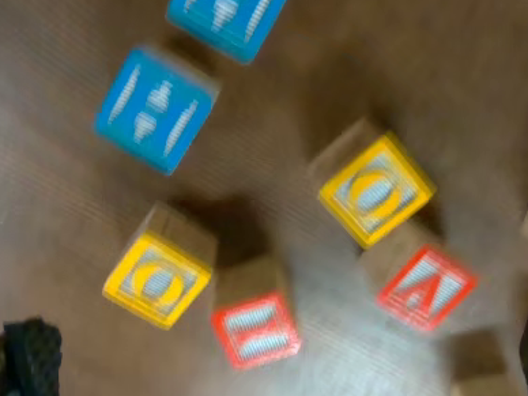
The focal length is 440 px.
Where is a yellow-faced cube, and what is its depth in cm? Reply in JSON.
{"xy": [374, 185], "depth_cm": 15.6}
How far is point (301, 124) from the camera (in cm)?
17.8
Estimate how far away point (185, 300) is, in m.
0.170
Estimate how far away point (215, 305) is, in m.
0.176
